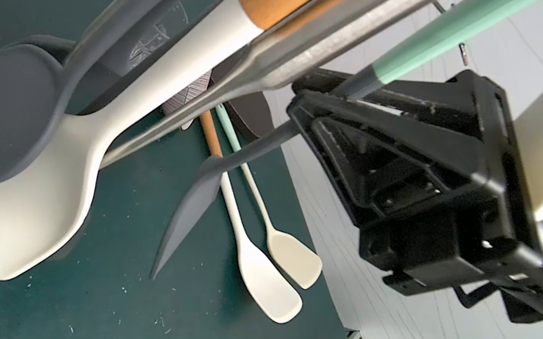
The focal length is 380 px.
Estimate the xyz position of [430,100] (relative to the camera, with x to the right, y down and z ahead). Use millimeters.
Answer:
(71, -31, 214)

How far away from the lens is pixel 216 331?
0.48 meters

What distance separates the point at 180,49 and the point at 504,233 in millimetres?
142

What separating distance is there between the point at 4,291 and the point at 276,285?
375 millimetres

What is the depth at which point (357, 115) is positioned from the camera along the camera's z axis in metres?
0.18

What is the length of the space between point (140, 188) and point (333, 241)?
1.553 ft

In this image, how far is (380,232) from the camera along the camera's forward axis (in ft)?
0.68

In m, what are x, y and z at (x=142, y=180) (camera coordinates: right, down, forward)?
(-0.157, 0.013, 0.448)

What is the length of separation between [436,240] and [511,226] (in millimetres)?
26

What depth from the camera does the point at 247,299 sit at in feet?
1.83

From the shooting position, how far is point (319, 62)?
15.1 centimetres

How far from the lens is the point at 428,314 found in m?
0.77

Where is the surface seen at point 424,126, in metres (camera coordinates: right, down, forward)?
(0.060, -0.017, 0.187)

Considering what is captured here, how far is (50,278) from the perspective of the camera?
1.022 ft

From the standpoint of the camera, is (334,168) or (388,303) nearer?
(334,168)

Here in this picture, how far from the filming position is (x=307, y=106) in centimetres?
18.5

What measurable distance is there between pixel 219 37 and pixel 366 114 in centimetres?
7.2

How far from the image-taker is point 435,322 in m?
0.76

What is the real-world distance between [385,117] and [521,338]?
668 mm
